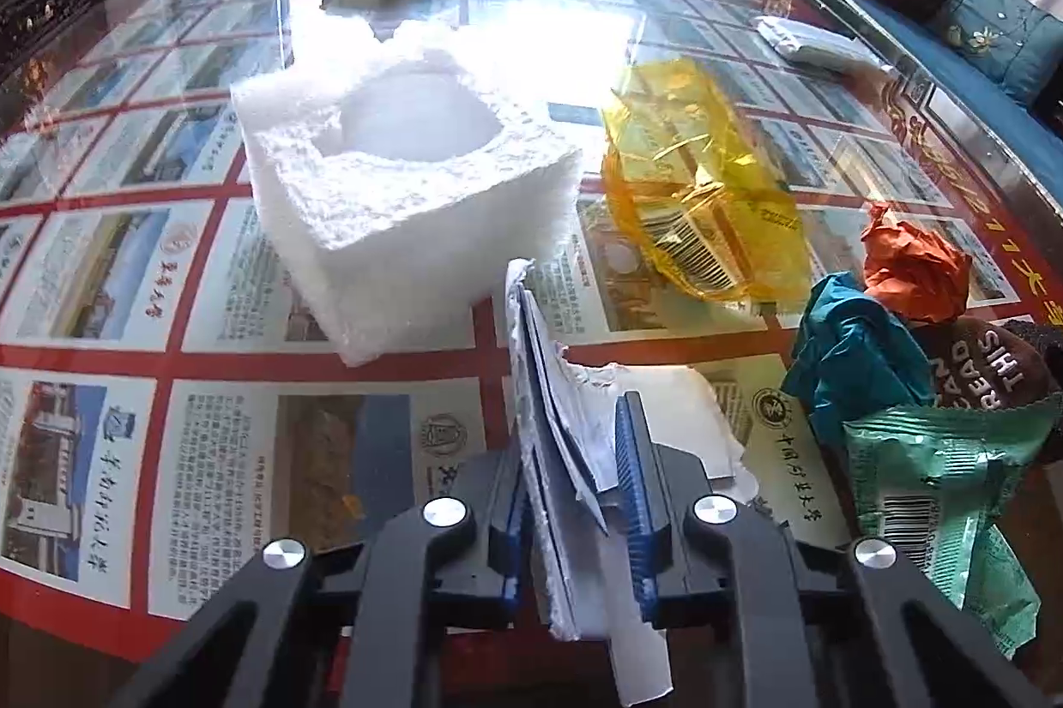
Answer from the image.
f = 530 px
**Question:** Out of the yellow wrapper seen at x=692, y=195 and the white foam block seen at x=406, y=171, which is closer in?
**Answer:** the white foam block

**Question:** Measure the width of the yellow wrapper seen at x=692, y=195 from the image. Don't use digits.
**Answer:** forty-eight millimetres

